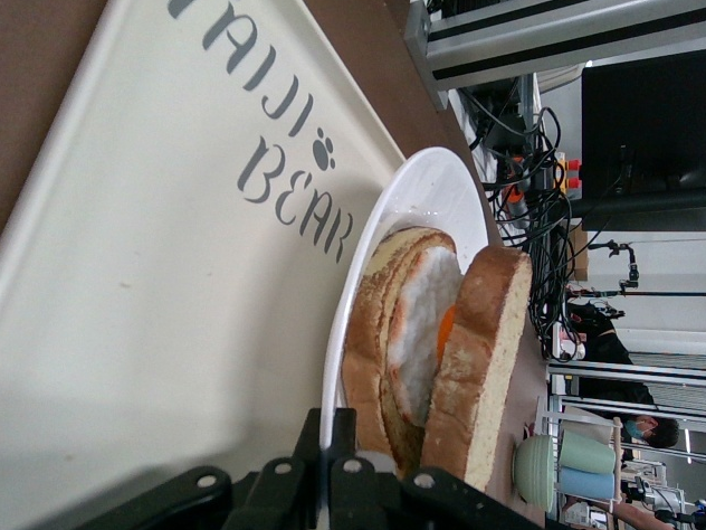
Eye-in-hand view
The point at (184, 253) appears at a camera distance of 5 inches.
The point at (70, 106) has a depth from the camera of 4 inches.
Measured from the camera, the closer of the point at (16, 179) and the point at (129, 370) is the point at (16, 179).
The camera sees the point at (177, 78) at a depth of 5 inches.
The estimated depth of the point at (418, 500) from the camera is 4 inches.
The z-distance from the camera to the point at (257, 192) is 7 inches.
